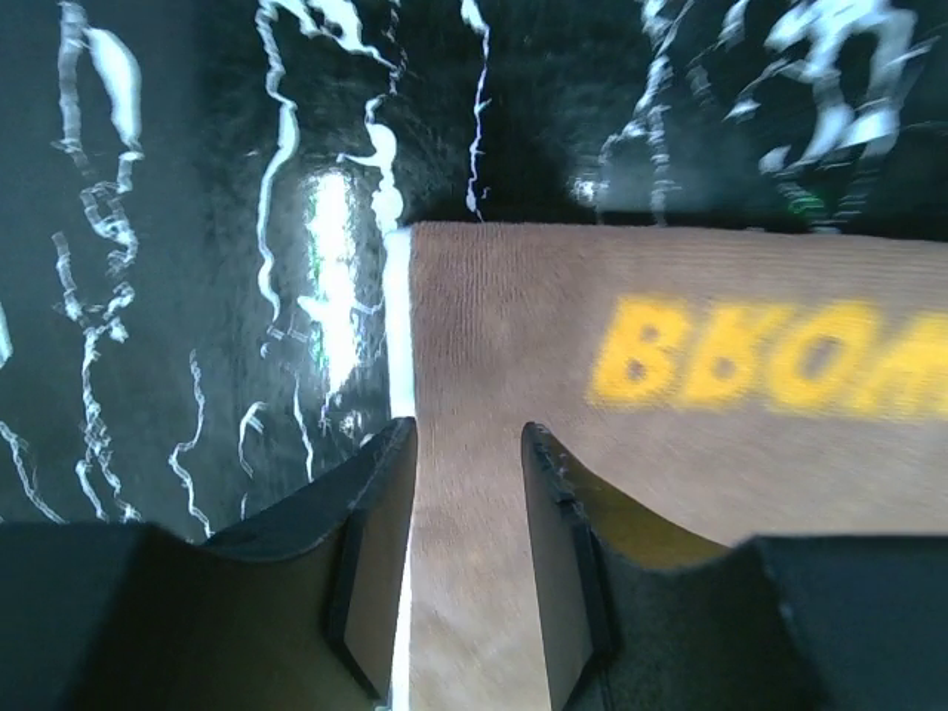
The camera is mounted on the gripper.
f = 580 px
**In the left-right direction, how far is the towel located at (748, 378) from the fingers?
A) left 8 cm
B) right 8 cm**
B

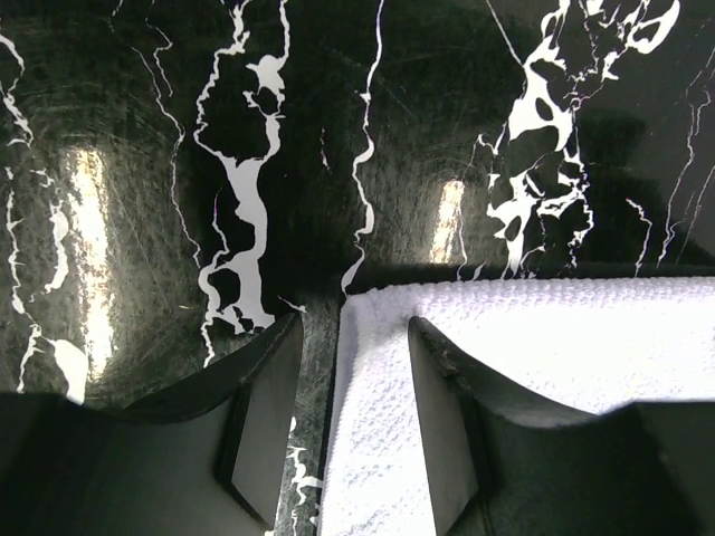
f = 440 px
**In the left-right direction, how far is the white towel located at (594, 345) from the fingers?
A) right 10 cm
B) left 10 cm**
A

